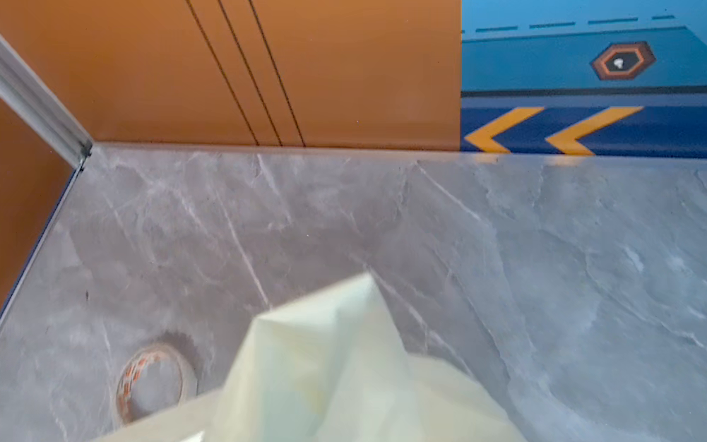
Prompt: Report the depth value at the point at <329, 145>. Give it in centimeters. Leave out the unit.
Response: 65.8

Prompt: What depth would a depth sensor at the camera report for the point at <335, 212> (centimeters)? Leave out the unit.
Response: 58.7

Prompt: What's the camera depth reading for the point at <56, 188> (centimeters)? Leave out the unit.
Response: 71.9

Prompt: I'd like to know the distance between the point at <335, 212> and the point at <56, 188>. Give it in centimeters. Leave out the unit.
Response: 49.3

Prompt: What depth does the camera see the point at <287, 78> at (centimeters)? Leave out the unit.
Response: 56.1

